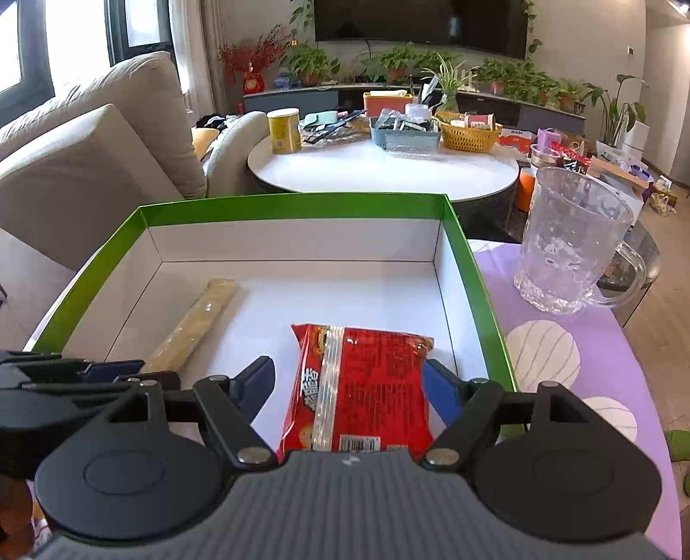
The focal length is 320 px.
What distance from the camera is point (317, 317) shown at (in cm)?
23.6

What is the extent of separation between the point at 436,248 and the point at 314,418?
176mm

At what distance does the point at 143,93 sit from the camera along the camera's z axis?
365 mm

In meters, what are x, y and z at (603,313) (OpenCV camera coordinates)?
(0.233, 0.023, 0.223)

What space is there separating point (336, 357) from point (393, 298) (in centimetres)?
8.9

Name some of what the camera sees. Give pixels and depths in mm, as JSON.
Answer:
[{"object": "mug", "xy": [569, 241], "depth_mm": 192}, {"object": "cloth", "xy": [560, 345], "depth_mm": 204}, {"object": "red noodle bag", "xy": [367, 384], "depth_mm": 162}]

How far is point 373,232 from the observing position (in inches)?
10.29

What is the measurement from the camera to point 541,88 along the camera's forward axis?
66.74 inches

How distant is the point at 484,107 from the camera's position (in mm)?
1863

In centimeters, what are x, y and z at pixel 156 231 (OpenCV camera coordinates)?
(-18.2, -5.3, 26.0)

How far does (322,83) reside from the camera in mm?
1854

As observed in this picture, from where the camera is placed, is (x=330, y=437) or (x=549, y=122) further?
(x=549, y=122)

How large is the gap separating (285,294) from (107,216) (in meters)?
0.481

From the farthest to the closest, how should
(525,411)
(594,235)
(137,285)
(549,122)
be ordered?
(549,122) → (137,285) → (594,235) → (525,411)

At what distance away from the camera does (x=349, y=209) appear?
0.819 feet

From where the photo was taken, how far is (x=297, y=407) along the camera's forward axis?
15.5 cm

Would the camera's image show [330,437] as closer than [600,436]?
No

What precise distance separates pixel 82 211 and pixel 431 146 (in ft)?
2.633
